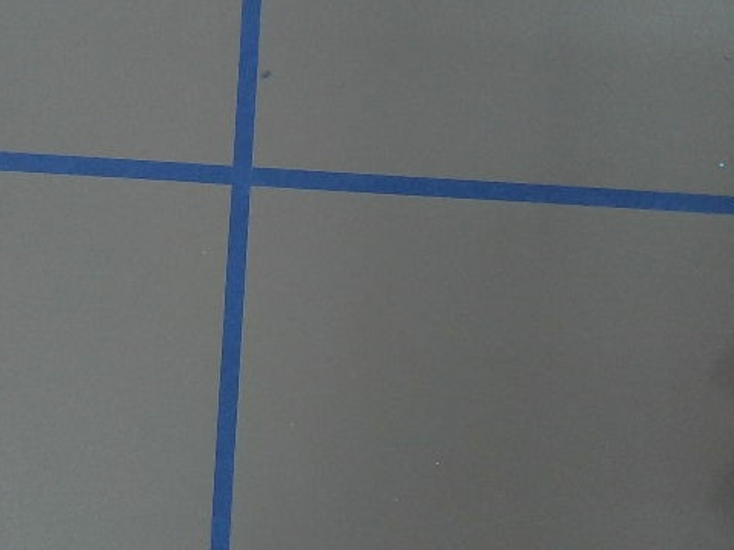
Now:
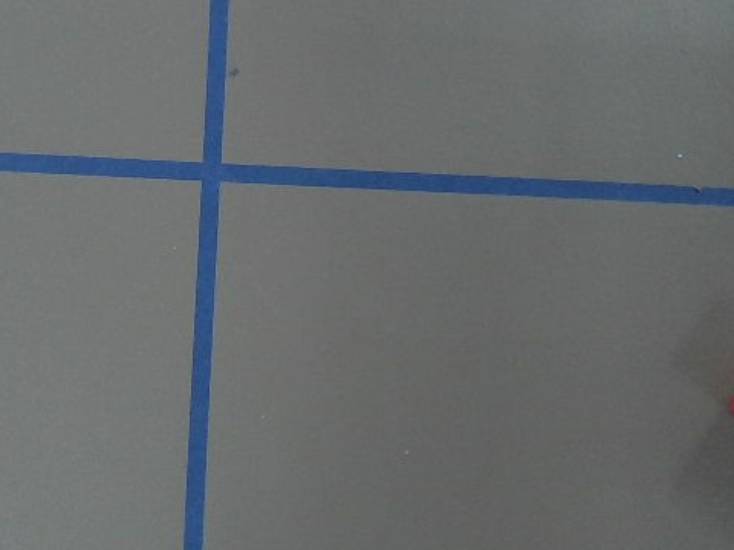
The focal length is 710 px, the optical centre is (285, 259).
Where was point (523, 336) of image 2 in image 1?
[557, 347]
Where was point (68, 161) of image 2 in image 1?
[96, 163]
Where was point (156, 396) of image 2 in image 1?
[184, 402]
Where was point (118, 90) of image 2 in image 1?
[148, 92]
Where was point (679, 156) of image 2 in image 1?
[720, 165]
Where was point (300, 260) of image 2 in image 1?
[331, 266]
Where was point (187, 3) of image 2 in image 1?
[219, 4]
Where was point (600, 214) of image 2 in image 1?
[637, 223]
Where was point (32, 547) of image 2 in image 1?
out of view
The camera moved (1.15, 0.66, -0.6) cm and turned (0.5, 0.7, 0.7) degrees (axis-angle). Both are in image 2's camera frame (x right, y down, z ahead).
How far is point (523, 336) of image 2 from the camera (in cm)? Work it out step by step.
Match in image 1: (557, 347)
Lens distortion: small
With the camera's turn undone = (557, 347) rotated by (-0.5, -0.7, -0.7) degrees = (548, 350)
Parallax in x = 548 - 523 = 25 px
Pixels from centre = 548 - 285 = 263 px
Depth = (focal length * move right - pixels from centre * move ahead) / parallax = (710 * 1.15 - 263 * (-0.6)) / 25 = (816.5 - (-157.8)) / 25 = 974.3 / 25 = 39.0 cm
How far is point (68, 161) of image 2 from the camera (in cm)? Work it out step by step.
Match in image 1: (96, 163)
Lens distortion: small
With the camera's turn undone = (96, 163) rotated by (-0.5, -0.7, -0.7) degrees = (86, 171)
Parallax in x = 86 - 68 = 18 px
Pixels from centre = 86 - 285 = -199 px
Depth = (focal length * move right - pixels from centre * move ahead) / parallax = (710 * 1.15 - (-199) * (-0.6)) / 18 = (816.5 - 119.4) / 18 = 697.1 / 18 = 38.7 cm
